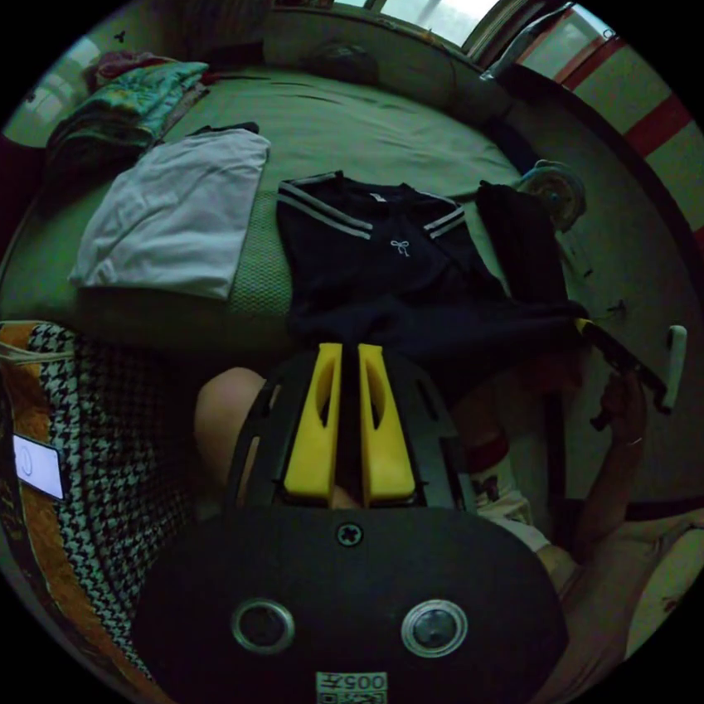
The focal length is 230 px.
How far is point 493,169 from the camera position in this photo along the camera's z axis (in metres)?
0.95

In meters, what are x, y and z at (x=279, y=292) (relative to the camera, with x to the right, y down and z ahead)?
(-0.143, -0.117, 0.434)

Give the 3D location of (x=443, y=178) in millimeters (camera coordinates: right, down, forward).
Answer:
(346, -666, 705)

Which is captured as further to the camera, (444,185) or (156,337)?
(444,185)

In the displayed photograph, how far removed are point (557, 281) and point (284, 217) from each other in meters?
0.78

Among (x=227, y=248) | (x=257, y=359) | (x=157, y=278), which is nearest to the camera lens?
(x=157, y=278)

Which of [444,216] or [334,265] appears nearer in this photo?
[334,265]

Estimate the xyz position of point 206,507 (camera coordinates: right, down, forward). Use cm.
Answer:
(-59.0, 62.0, 69.8)

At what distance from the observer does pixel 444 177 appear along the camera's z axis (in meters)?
0.71

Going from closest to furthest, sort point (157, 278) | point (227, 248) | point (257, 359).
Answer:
point (157, 278) < point (227, 248) < point (257, 359)

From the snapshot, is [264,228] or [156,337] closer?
[156,337]

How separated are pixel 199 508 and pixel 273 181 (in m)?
1.16

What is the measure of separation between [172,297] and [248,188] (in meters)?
0.29

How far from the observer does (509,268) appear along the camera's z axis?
618mm

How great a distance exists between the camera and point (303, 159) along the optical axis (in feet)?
1.68

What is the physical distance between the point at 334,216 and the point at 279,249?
0.15 meters

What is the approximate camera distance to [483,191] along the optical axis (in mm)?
642

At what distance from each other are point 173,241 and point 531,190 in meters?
1.50

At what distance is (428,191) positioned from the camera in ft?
2.13

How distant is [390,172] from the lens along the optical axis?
61.4 cm

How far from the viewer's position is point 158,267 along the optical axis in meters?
0.33

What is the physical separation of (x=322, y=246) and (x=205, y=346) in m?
0.32

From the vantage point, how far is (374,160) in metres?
0.61
